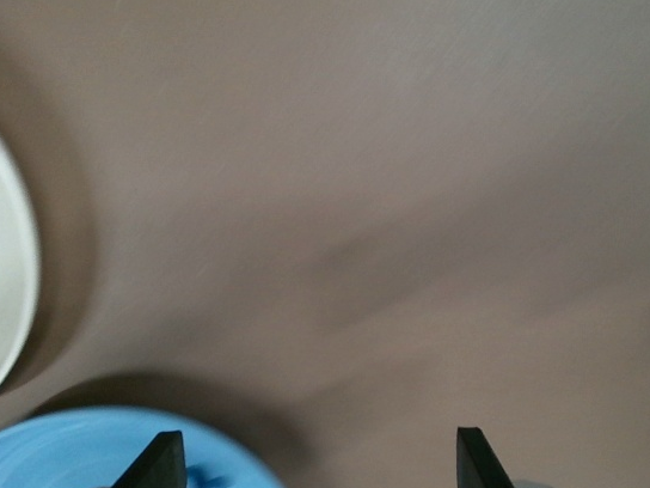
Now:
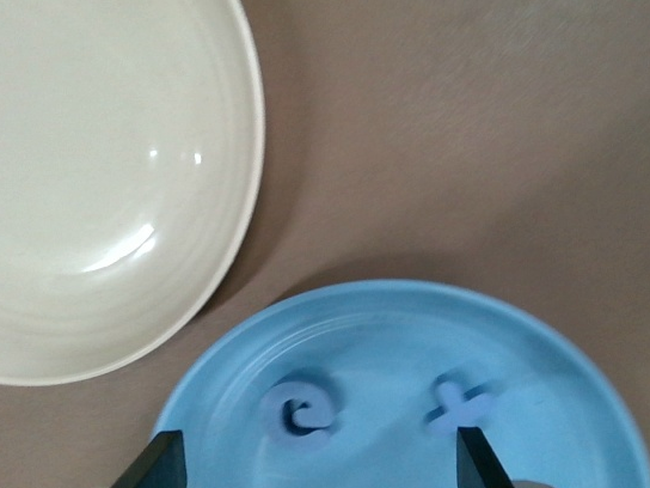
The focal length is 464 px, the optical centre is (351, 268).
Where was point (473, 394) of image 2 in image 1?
[207, 486]
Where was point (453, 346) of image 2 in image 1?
[195, 450]
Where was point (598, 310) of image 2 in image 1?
[314, 433]
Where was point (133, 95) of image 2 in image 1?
out of view
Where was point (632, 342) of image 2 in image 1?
[337, 458]
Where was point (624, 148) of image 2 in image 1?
[344, 322]
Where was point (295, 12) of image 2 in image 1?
[90, 171]
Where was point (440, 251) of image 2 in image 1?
[196, 375]
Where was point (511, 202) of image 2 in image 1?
[255, 348]
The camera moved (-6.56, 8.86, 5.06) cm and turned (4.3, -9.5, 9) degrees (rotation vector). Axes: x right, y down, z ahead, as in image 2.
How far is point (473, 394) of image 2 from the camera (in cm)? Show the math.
Match in image 1: (207, 486)
Lens distortion: small
Corrected for the turn = (207, 486) rotated by (-4.3, 9.5, -9) degrees = (322, 537)
Disparity in x = 322 - 473 = -151 px
Pixels from centre = 322 - 351 = -29 px
Depth = (focal length * move right - pixels from centre * move ahead) / disparity = (464 * (-6.56) - (-29) * 5.06) / (-151) = (-3043.84 - (-146.74)) / (-151) = -2897.1 / (-151) = 19.2 cm
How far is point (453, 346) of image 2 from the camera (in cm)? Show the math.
Match in image 1: (195, 450)
Lens distortion: small
Corrected for the turn = (195, 450) rotated by (-4.3, 9.5, -9) degrees = (305, 500)
Disparity in y = 500 - 346 = 154 px
Pixels from centre = 500 - 268 = 232 px
Depth = (focal length * move down - pixels from centre * move ahead) / disparity = (464 * 8.86 - 232 * 5.06) / 154 = (4111.04 - 1173.92) / 154 = 2937.12 / 154 = 19.1 cm
